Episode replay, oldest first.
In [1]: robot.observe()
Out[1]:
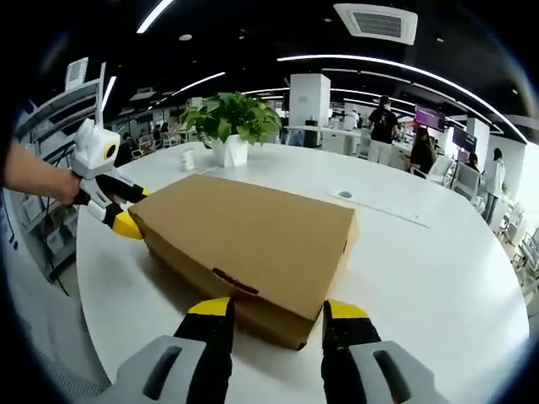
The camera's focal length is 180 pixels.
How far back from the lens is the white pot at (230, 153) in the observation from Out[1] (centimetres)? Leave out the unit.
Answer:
63.9
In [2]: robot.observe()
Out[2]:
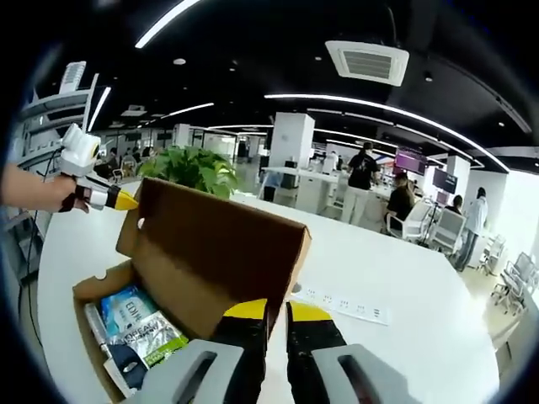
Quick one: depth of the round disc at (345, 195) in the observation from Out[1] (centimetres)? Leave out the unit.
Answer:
46.3
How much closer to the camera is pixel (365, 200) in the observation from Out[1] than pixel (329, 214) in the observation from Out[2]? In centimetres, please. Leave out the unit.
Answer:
289.4
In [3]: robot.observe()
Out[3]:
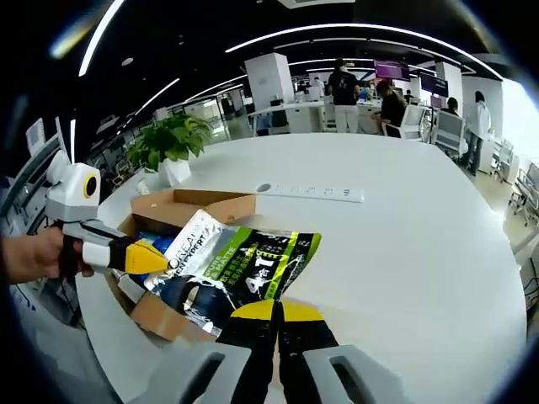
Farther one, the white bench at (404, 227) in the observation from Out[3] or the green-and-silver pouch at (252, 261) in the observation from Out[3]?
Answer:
white bench
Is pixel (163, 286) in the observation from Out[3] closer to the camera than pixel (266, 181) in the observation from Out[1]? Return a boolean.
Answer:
True
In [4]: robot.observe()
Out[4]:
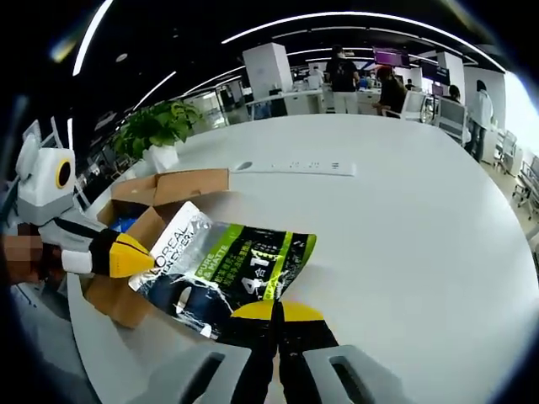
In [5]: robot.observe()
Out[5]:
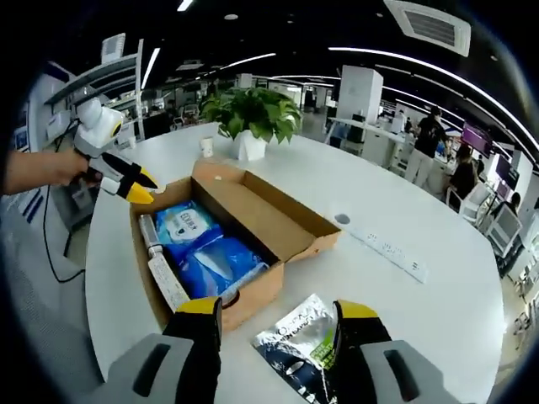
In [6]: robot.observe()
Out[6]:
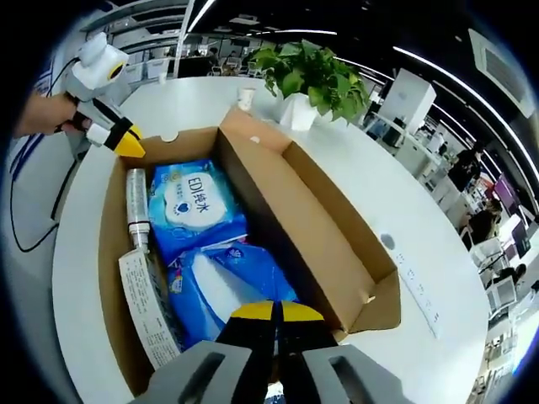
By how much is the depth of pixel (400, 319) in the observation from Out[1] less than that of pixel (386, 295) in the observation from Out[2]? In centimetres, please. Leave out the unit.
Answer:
22.0
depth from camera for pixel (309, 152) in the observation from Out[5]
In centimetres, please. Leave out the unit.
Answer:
83.6
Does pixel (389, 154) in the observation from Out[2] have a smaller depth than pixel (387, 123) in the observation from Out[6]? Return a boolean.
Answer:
False
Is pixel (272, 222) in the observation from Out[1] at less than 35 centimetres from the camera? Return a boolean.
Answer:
True
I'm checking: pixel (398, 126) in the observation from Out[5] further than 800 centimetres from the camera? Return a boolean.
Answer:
False
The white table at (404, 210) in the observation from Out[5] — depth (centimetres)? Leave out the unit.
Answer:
47.8
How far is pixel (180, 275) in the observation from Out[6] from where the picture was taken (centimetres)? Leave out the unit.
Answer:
12.7
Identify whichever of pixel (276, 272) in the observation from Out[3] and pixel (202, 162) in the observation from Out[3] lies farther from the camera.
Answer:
pixel (202, 162) in the observation from Out[3]
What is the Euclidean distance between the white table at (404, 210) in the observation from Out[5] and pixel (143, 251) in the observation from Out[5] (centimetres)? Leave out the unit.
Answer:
69.3
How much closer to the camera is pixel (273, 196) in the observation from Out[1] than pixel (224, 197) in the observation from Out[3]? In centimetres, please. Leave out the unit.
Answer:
18.7
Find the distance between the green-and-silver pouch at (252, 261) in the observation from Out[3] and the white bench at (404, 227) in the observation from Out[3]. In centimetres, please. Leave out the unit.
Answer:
28.2
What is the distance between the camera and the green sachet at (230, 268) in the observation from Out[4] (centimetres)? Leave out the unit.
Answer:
14.9
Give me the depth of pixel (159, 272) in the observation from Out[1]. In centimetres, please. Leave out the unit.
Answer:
22.0
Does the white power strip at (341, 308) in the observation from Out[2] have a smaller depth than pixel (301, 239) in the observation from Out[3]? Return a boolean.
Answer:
False
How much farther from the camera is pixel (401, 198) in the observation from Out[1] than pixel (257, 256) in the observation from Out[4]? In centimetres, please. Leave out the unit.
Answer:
31.1
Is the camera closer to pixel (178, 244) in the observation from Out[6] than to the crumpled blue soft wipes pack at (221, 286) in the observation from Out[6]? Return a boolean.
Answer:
False
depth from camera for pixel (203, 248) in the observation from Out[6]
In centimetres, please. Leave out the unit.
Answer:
16.0
